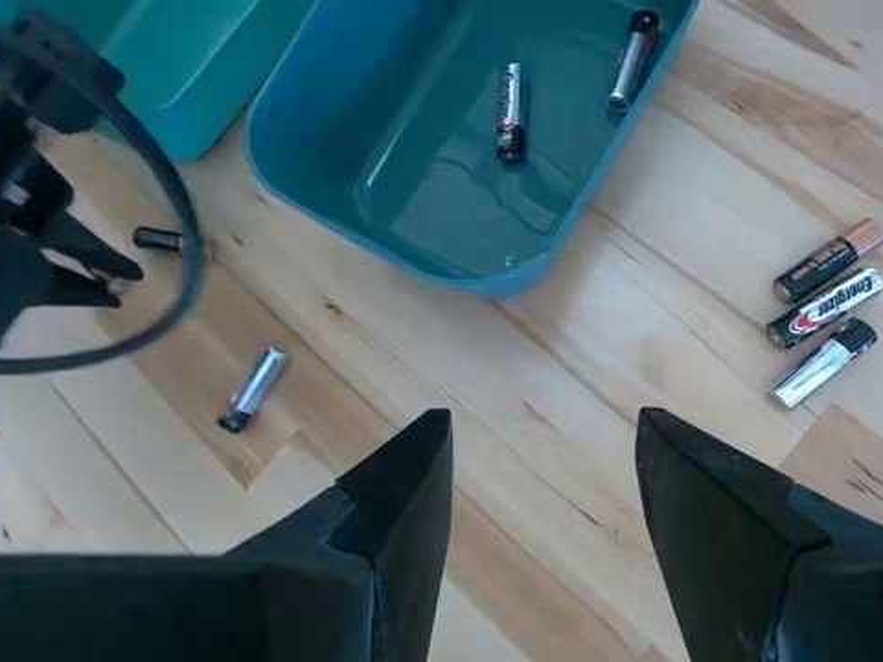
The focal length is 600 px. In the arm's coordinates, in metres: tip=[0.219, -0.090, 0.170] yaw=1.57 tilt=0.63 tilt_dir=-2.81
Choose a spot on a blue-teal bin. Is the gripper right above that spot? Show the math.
Blue-teal bin: at (372, 120)
Spot straight below the gripper: (595, 464)
Offset right in the picture ≈ -0.110 m
Offset up in the picture ≈ 0.180 m
Picture right, in the arm's axes = (cos(yaw), sin(yaw)) = (cos(1.57), sin(1.57)) = (0.001, 1.000)
Picture up, in the arm's axes = (-sin(yaw), cos(yaw)) = (-1.000, 0.001)
Move = offset right × picture right + offset up × picture up = -0.110 × (0.001, 1.000) + 0.180 × (-1.000, 0.001) = (-0.180, -0.110) m
Goal = tip + move = (0.219, -0.090) + (-0.180, -0.110) = (0.039, -0.200) m
Distance to move = √((-0.180)² + (-0.110)²) = 0.211 m
Lined up (within 0.02 m)? 0.211 ≥ 0.02, so no
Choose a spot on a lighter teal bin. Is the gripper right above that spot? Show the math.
Lighter teal bin: at (212, 63)
Spot straight below the gripper: (595, 464)
Offset right in the picture ≈ -0.189 m
Offset up in the picture ≈ 0.207 m
Picture right, in the arm's axes = (cos(yaw), sin(yaw)) = (cos(1.57), sin(1.57)) = (0.001, 1.000)
Picture up, in the arm's axes = (-sin(yaw), cos(yaw)) = (-1.000, 0.001)
Move = offset right × picture right + offset up × picture up = -0.189 × (0.001, 1.000) + 0.207 × (-1.000, 0.001) = (-0.207, -0.189) m
Goal = tip + move = (0.219, -0.090) + (-0.207, -0.189) = (0.012, -0.279) m
Distance to move = √((-0.207)² + (-0.189)²) = 0.280 m
Lined up (within 0.02 m)? 0.280 ≥ 0.02, so no
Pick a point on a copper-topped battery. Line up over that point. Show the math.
Copper-topped battery: at (841, 251)
Spot straight below the gripper: (595, 464)
Offset right in the picture ≈ 0.111 m
Offset up in the picture ≈ 0.091 m
Picture right, in the arm's axes = (cos(yaw), sin(yaw)) = (cos(1.57), sin(1.57)) = (0.001, 1.000)
Picture up, in the arm's axes = (-sin(yaw), cos(yaw)) = (-1.000, 0.001)
Move = offset right × picture right + offset up × picture up = 0.111 × (0.001, 1.000) + 0.091 × (-1.000, 0.001) = (-0.091, 0.111) m
Goal = tip + move = (0.219, -0.090) + (-0.091, 0.111) = (0.128, 0.021) m
Distance to move = √((-0.091)² + 0.111²) = 0.144 m
Lined up before the move (within 0.02 m)? 0.144 ≥ 0.02, so no
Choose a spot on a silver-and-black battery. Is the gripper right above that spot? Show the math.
Silver-and-black battery: at (249, 396)
Spot straight below the gripper: (595, 464)
Offset right in the picture ≈ -0.179 m
Offset up in the picture ≈ 0.035 m
Picture right, in the arm's axes = (cos(yaw), sin(yaw)) = (cos(1.57), sin(1.57)) = (0.001, 1.000)
Picture up, in the arm's axes = (-sin(yaw), cos(yaw)) = (-1.000, 0.001)
Move = offset right × picture right + offset up × picture up = -0.179 × (0.001, 1.000) + 0.035 × (-1.000, 0.001) = (-0.035, -0.179) m
Goal = tip + move = (0.219, -0.090) + (-0.035, -0.179) = (0.184, -0.269) m
Distance to move = √((-0.035)² + (-0.179)²) = 0.182 m
Lined up (within 0.02 m)? 0.182 ≥ 0.02, so no
